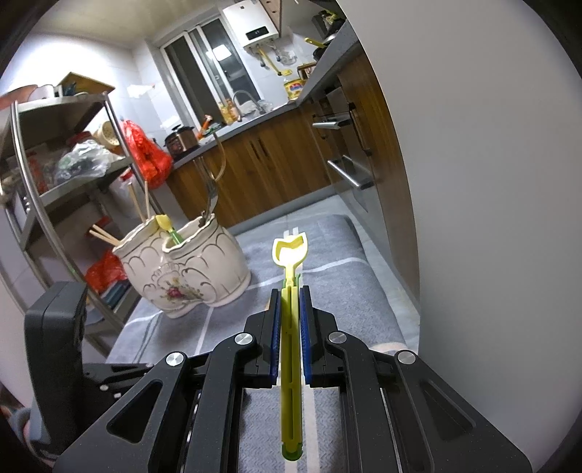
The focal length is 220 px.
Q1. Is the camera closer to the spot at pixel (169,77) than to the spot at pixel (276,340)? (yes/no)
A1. No

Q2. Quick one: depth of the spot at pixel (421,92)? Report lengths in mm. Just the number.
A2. 91

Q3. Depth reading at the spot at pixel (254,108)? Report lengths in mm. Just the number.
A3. 1756

